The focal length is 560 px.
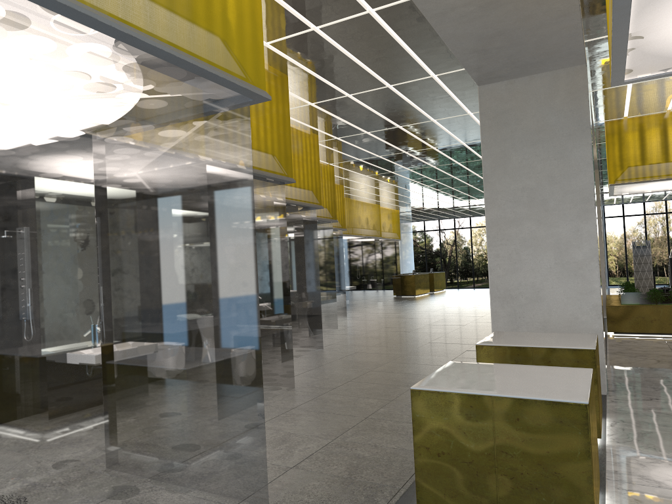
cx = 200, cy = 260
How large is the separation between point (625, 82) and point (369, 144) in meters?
10.9

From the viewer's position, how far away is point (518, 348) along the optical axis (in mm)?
7017

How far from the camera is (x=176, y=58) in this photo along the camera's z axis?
4.23m

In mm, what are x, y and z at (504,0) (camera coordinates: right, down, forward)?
(3688, -3142, 6764)

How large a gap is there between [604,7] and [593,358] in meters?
5.37

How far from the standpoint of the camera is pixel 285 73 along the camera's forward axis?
34.4 feet

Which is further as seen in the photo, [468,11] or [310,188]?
[310,188]

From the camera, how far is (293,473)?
610cm

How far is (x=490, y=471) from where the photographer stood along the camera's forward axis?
453 cm

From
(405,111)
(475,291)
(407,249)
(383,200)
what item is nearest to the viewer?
(405,111)

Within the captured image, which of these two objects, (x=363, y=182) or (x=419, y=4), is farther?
(x=363, y=182)

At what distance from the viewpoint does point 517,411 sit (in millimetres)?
4411

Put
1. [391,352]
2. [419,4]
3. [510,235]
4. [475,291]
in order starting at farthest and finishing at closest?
[475,291], [391,352], [510,235], [419,4]

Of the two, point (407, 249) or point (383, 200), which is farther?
point (407, 249)

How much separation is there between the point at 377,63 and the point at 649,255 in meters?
12.7

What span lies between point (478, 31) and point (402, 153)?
11.4 meters

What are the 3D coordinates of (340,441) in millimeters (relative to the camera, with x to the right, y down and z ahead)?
(1789, 2313, 7139)

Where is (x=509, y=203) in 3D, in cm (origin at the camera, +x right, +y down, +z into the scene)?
(541, -99, 977)

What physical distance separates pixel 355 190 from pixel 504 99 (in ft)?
57.3

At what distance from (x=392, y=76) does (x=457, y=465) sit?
8.36m

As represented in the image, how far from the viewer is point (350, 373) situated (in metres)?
11.7

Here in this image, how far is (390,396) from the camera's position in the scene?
9482mm

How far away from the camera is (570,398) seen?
426 cm
